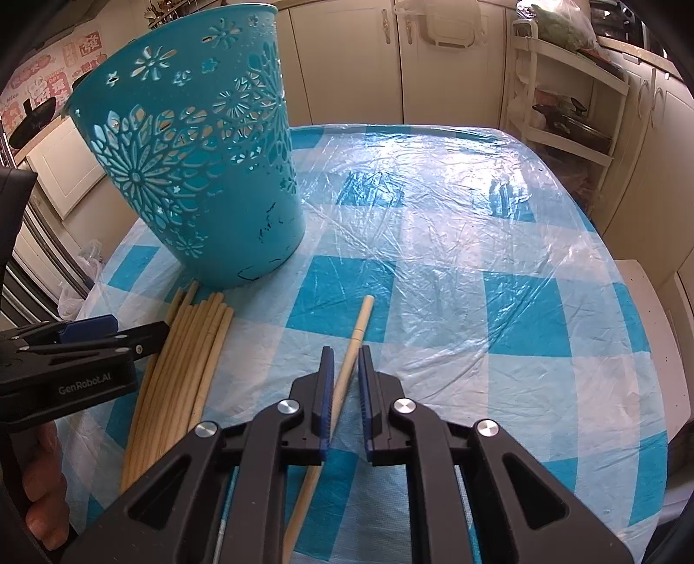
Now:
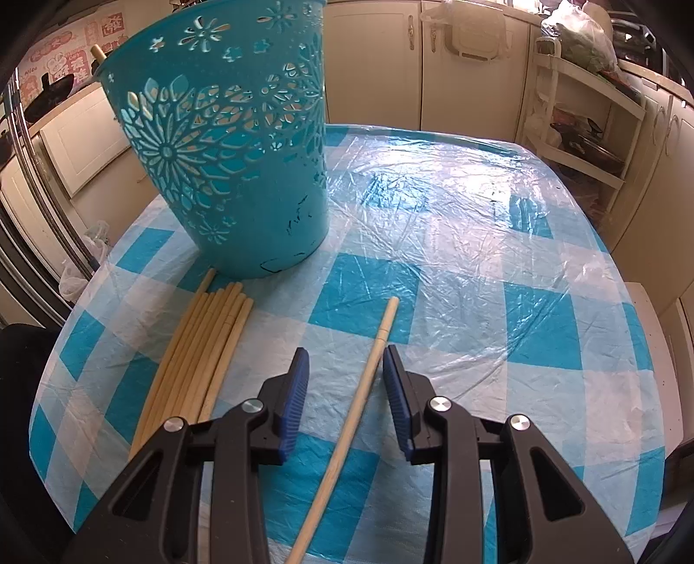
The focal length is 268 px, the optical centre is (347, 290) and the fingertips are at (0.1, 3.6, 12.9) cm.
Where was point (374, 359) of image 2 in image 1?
[350, 359]
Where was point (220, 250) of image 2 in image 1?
[198, 263]
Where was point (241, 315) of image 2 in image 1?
[223, 324]
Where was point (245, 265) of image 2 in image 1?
[224, 275]
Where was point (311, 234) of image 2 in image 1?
[284, 239]
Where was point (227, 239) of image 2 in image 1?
[202, 252]
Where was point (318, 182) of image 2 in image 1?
[285, 188]
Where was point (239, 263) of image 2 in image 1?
[218, 274]
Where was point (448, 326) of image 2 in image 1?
[424, 321]
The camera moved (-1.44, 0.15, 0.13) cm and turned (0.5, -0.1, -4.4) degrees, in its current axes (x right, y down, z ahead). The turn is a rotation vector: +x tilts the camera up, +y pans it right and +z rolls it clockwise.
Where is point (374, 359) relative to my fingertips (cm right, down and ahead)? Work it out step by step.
In image 1: (350, 359)
Lens distortion: small
Corrected for the turn = (350, 359) rotated by (-0.5, 0.1, 4.4) degrees = (345, 362)
Disparity in x = 345 - 374 = -29 px
Pixels from centre = 345 - 347 = -2 px
Depth = (focal length · move right - pixels from centre · move ahead) / disparity = (268 · (-1.44) - (-2) · 0.13) / (-29) = (-385.92 - (-0.26)) / (-29) = -385.66 / (-29) = 13.3 cm
Right of the camera = (x - centre x) · depth / focal length = (374 - 347) · 13.3 / 268 = 1.3 cm
Down from the camera = (y - centre y) · depth / focal length = (359 - 290) · 13.3 / 268 = 3.4 cm
From the fingertips = (right, down, depth) - fingertips = (1.3, 3.4, 13.3) - (0.1, 3.6, 12.9) = (1.2, -0.2, 0.4) cm
Would the fingertips close on that exact spot? yes
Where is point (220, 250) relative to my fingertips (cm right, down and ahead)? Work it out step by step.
In image 1: (198, 263)
Lens distortion: too large to triangulate
Depth ≈ 14.6 cm
Right of the camera ≈ -7.6 cm
Down from the camera ≈ -2.3 cm
From the fingertips = (right, down, depth) - fingertips = (-7.6, -2.3, 14.6) - (0.1, 3.6, 12.9) = (-7.7, -5.9, 1.7) cm
Would the fingertips close on that exact spot? no
